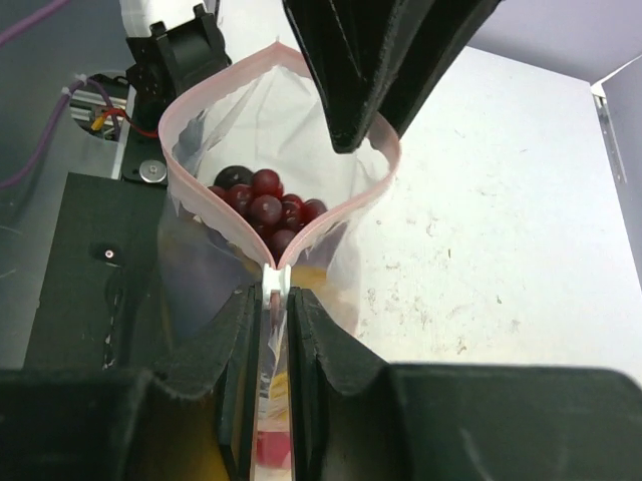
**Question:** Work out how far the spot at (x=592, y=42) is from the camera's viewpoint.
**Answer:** 80.0 cm

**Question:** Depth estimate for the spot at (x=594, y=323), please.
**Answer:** 66.3 cm

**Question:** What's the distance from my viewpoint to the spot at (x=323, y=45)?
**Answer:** 18.6 cm

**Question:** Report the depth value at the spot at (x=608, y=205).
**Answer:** 76.5 cm

